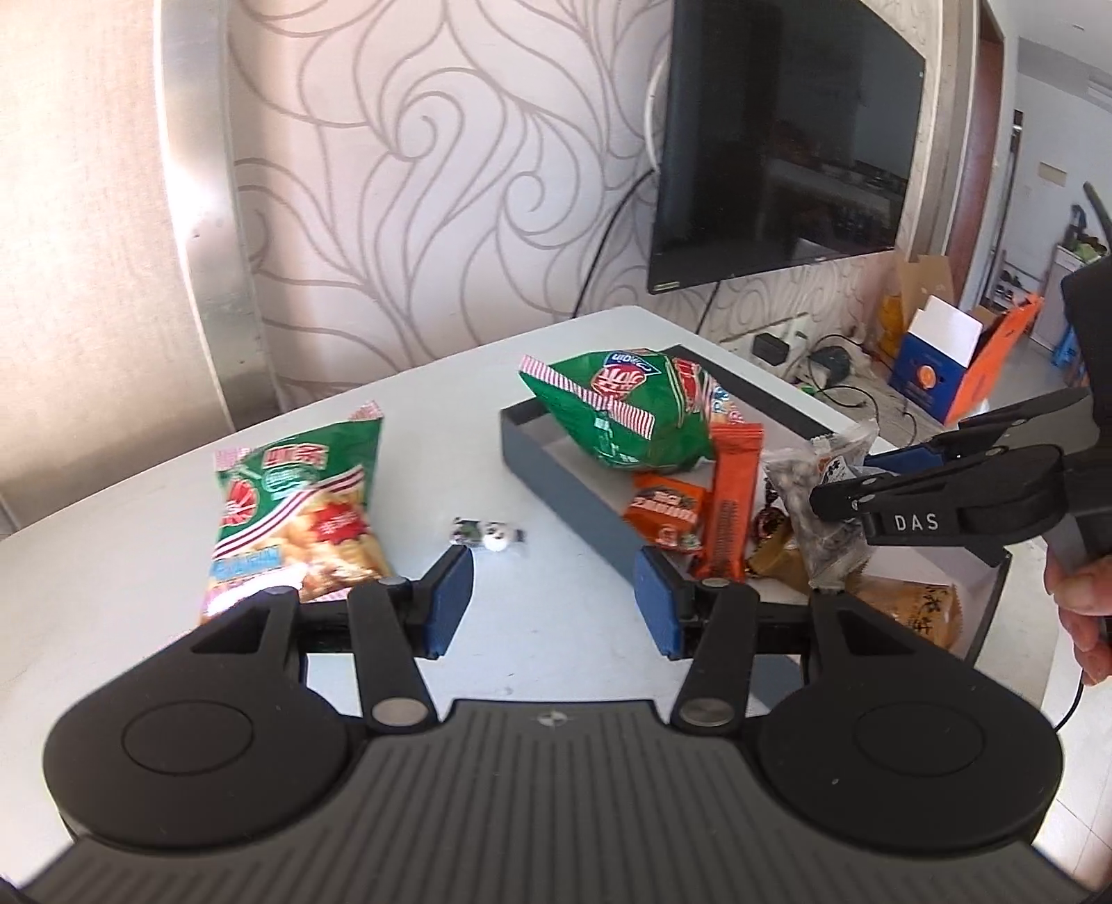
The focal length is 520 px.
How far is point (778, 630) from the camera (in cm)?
8.6
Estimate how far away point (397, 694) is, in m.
0.06
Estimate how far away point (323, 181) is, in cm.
41.0
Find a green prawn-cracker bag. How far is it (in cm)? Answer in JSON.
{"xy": [634, 409], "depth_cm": 27.1}
